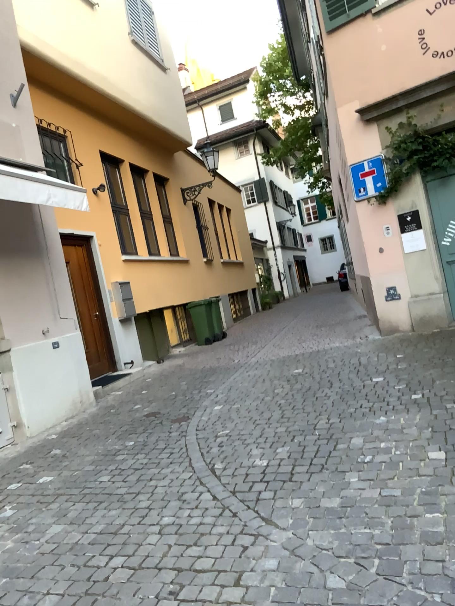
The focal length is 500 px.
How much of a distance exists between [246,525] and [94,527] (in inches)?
37.1

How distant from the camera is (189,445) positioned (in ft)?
14.0

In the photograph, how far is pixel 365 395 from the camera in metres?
4.65

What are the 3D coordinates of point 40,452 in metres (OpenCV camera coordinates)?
(-1.74, 1.46, 4.73)

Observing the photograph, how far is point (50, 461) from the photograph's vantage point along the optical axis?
441cm

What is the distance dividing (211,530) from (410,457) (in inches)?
52.6

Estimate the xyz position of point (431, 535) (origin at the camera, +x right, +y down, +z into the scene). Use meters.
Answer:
(0.95, 1.11, 2.35)

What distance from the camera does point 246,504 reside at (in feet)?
9.88

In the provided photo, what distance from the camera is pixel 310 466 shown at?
3.36 metres

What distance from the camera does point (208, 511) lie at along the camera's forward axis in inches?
118

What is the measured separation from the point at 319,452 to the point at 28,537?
195cm

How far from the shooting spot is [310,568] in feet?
7.43

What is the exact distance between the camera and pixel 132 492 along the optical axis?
347 centimetres

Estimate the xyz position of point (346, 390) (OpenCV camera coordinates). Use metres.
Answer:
(1.17, 0.92, 4.93)

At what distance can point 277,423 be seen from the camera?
438cm
